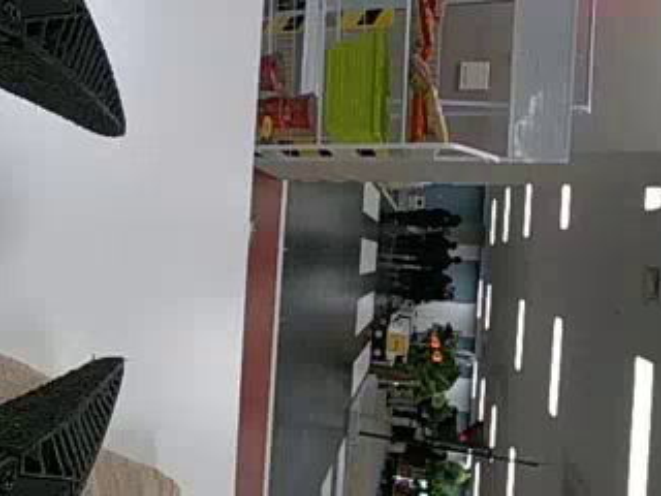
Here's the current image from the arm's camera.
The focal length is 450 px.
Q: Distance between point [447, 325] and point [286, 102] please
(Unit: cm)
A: Close to 929.1 cm.
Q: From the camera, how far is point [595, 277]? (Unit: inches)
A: Looks like 194.1 in.
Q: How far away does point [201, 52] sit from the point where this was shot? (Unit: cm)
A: Approximately 41.9 cm.
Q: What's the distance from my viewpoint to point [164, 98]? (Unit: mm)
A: Depth: 367 mm.
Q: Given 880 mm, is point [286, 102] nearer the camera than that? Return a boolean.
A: False
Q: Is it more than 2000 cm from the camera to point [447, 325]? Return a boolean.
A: False
